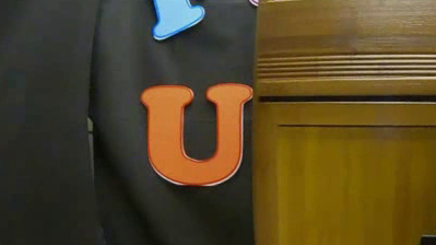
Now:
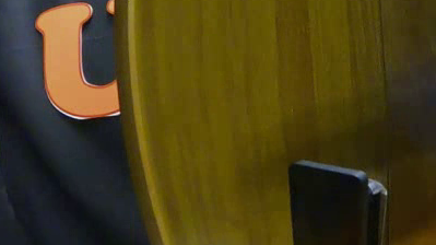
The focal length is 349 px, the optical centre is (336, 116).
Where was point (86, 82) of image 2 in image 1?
[186, 155]
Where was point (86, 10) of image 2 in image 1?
[188, 94]
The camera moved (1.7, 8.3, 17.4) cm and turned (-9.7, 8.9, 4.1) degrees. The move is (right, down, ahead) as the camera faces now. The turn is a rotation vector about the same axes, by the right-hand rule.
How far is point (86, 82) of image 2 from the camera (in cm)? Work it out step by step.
Match in image 1: (186, 155)
Lens distortion: too large to triangulate
Estimated depth ≈ 58.6 cm
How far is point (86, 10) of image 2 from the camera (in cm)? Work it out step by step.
Match in image 1: (188, 94)
Lens distortion: too large to triangulate
Estimated depth ≈ 55.8 cm
